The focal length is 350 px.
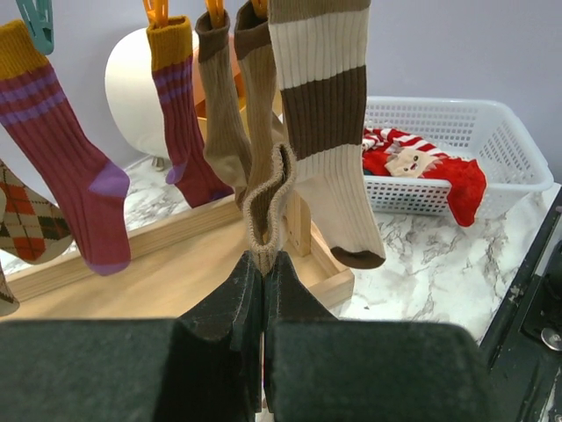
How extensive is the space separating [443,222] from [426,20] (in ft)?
1.350

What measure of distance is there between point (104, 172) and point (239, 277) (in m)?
0.364

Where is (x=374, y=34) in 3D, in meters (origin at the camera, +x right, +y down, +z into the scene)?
(0.203, -0.404, 0.765)

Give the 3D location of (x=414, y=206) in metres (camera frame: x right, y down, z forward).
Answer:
(0.218, -0.015, 0.571)

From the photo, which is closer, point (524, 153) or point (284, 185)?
point (284, 185)

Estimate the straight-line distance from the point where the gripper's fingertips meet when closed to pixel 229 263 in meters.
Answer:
0.403

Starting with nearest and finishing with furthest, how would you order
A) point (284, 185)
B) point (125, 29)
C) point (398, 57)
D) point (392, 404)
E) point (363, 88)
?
point (392, 404)
point (284, 185)
point (363, 88)
point (125, 29)
point (398, 57)

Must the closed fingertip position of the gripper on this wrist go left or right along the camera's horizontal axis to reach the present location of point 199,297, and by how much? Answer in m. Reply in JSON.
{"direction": "left", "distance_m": 0.116}

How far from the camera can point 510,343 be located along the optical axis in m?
0.437

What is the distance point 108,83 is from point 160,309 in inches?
15.36

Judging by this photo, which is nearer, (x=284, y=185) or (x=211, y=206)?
(x=284, y=185)

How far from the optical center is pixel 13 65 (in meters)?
0.303

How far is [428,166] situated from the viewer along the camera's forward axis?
0.584 m

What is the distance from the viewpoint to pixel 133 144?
2.184ft

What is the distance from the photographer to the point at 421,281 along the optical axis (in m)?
0.509

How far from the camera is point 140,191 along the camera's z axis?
684 mm

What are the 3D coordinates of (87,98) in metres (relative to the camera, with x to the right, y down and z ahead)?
(-0.358, -0.214, 0.621)

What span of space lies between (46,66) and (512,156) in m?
0.685

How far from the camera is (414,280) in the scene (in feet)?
1.670

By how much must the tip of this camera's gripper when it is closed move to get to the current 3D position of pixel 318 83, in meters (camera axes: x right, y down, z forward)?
(0.025, -0.090, 0.038)

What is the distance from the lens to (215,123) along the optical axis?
0.369m

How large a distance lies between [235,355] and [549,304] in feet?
1.827

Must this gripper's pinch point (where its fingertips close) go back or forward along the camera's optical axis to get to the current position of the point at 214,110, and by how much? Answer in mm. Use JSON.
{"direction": "forward", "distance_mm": 211}

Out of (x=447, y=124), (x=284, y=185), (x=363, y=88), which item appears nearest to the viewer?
(x=284, y=185)

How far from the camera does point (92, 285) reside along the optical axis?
1.709 feet

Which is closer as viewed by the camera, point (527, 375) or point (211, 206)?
point (527, 375)

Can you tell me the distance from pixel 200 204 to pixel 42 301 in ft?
0.890
